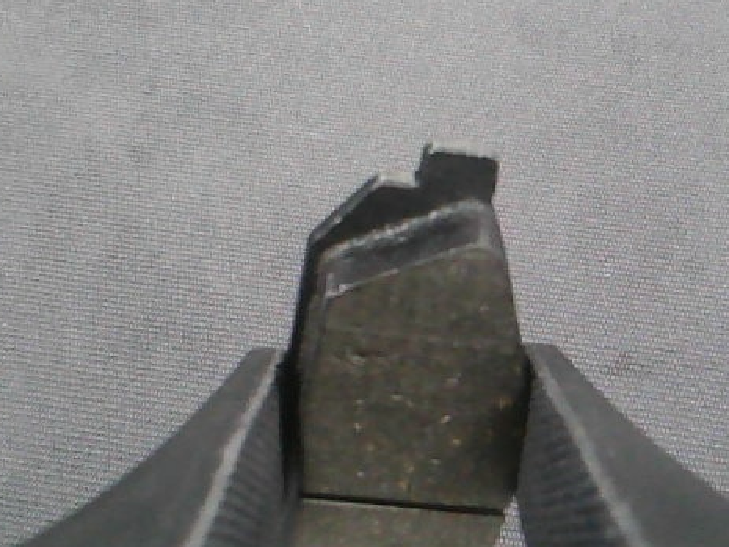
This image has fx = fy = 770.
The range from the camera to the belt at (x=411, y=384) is 114 mm.
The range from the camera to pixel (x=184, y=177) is 340 mm.
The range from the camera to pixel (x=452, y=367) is 113 mm.
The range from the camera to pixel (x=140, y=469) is 84 mm.
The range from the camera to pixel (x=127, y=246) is 328 mm.
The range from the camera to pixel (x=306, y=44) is 366 mm.
